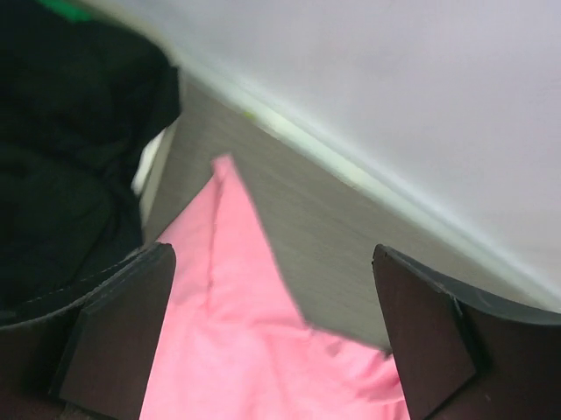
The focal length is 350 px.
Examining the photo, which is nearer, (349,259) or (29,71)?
(29,71)

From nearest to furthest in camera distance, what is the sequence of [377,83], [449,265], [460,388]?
1. [460,388]
2. [377,83]
3. [449,265]

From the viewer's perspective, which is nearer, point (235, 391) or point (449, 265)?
point (235, 391)

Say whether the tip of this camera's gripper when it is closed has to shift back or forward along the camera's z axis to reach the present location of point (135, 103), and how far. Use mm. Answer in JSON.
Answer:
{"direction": "forward", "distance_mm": 119}

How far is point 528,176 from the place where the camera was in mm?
323

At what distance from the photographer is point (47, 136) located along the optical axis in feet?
0.836

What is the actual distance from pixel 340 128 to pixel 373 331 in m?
0.244

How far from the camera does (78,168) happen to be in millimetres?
262

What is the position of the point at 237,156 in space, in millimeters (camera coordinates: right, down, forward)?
(-48, -62, 382)

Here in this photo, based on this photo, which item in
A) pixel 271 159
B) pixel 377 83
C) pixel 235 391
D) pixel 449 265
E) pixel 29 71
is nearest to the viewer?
pixel 29 71

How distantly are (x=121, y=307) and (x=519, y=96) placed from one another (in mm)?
292

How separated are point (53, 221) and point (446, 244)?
44.9cm

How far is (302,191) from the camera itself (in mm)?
403

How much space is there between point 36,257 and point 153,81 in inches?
6.19

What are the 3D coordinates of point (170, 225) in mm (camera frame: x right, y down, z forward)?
(-112, 14, 348)

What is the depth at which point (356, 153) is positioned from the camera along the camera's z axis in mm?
424

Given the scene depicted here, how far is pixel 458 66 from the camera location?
25.2 centimetres

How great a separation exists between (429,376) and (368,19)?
24.5cm

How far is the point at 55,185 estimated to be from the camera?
25.1cm

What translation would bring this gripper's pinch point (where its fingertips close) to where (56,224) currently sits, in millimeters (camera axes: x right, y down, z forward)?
(-162, -9, 101)

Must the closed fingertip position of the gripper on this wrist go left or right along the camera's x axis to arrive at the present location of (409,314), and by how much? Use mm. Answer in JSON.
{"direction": "right", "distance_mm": 44}

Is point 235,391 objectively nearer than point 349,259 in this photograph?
Yes

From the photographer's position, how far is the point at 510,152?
30.6 centimetres

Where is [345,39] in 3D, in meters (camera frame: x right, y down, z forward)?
(0.052, -0.140, 0.278)

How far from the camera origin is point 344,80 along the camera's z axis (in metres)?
0.321

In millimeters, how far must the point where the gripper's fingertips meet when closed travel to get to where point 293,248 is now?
243

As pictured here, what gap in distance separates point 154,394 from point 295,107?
33.3 centimetres
